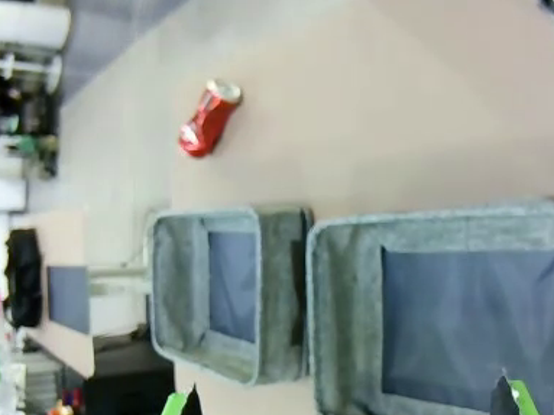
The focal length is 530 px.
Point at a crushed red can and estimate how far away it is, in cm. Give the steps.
Location: (200, 133)
Edges: (188, 154), (230, 82)
Span in pixels = √((230 - 188)² + (154 - 82)²) = 83 px
True span ≈ 12.8 cm
Depth = focal length · true span / span in pixels = 530 · 12.8 / 83 = 81.7 cm
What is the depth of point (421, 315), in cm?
53.4
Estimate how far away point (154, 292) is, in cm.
82.1
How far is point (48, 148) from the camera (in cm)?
472.5
